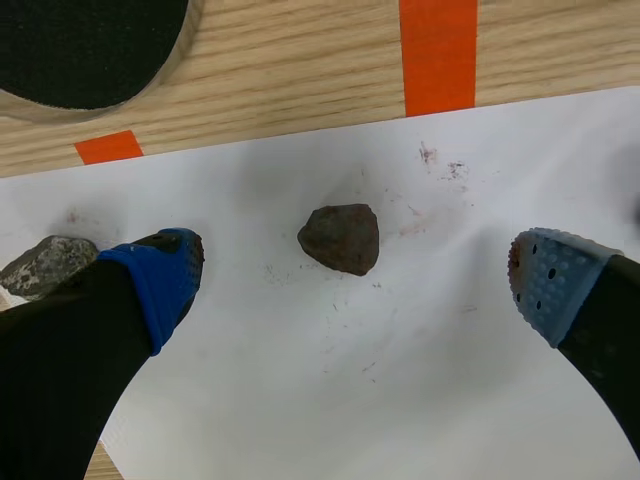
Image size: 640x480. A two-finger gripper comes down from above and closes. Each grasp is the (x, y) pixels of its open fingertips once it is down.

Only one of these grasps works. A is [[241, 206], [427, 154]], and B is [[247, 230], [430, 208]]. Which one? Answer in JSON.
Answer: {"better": "B", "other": "slips"}

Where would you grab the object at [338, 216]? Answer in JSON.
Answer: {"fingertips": [[267, 231], [410, 230]]}

